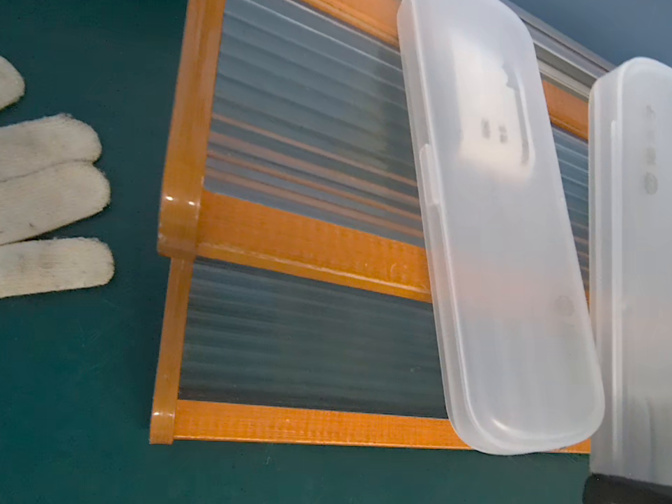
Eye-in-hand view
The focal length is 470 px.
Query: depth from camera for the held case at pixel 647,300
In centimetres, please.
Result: 19.5 centimetres.
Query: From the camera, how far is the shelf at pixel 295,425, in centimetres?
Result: 28.2 centimetres.
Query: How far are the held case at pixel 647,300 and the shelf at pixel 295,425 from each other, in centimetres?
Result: 20.6 centimetres.
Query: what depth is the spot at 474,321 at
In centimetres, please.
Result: 16.9 centimetres.
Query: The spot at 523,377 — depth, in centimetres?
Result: 16.5 centimetres.
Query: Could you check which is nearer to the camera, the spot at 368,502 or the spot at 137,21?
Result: The spot at 368,502.
